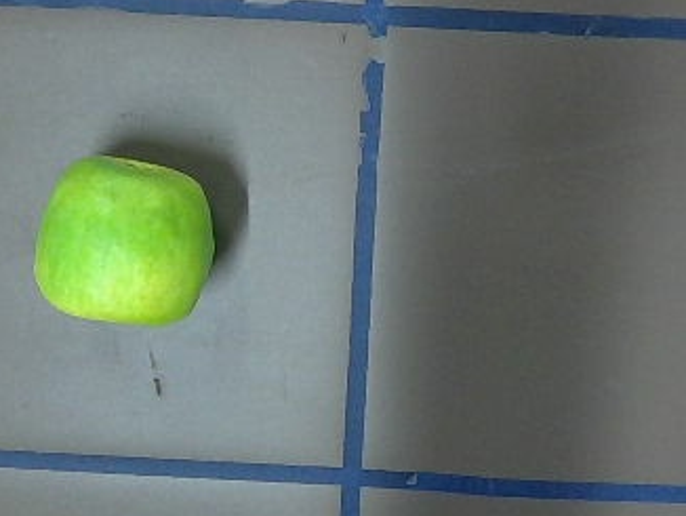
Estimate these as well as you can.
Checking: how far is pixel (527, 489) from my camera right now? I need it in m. It's about 0.518 m away.
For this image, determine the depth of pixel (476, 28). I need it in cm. 46.3 cm, roughly.
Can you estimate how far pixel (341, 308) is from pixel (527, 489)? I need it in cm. My estimate is 13.7 cm.
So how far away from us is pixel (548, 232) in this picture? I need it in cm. That's 48.6 cm.
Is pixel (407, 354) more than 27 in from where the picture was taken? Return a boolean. false
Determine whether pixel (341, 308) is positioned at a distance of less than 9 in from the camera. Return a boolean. false
